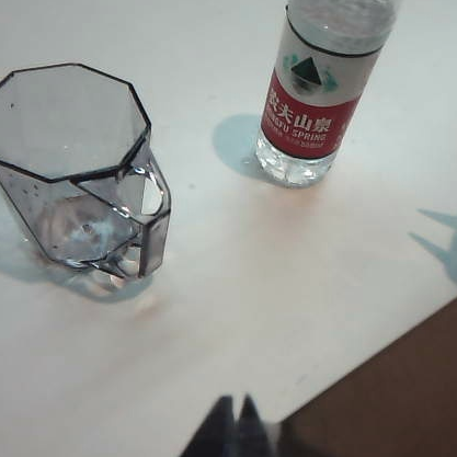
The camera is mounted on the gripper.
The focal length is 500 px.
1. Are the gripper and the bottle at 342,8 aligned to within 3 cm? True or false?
false
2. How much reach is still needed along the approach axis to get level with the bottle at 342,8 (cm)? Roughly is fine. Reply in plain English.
The axial distance from the jaws to the bottle at 342,8 is 22 cm.
